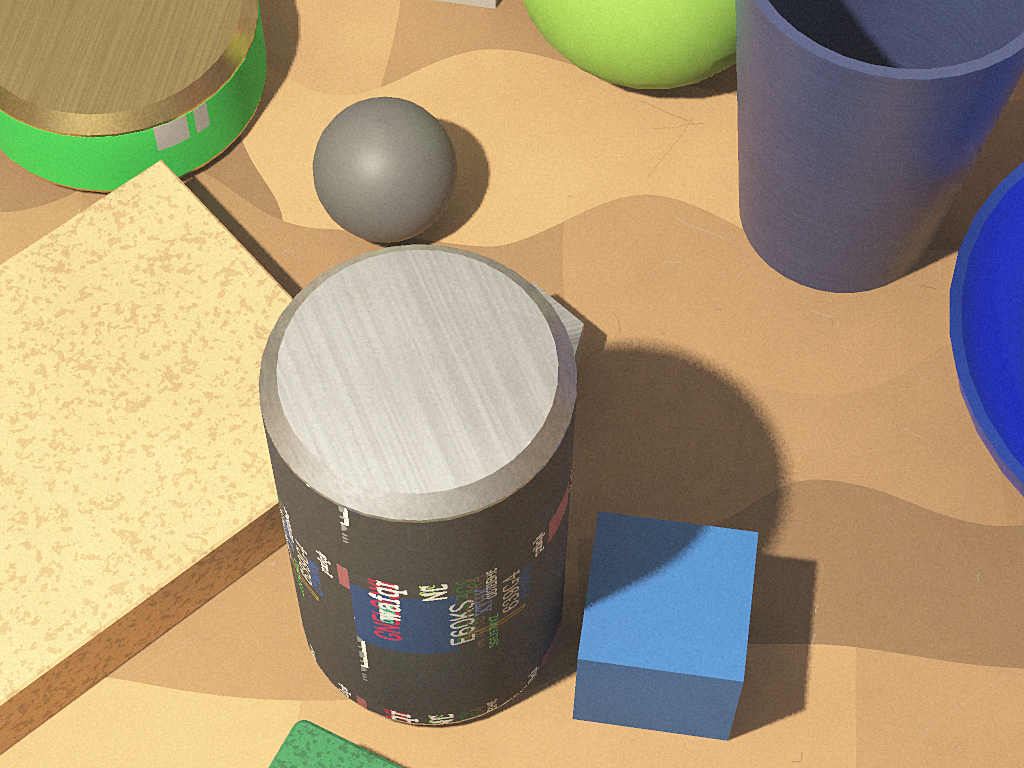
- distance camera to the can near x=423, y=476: 43.0cm
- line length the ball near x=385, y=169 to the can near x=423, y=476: 16.2cm
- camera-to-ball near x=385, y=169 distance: 57.2cm
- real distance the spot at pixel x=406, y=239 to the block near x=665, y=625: 15.4cm
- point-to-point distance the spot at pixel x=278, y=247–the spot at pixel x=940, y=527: 19.7cm
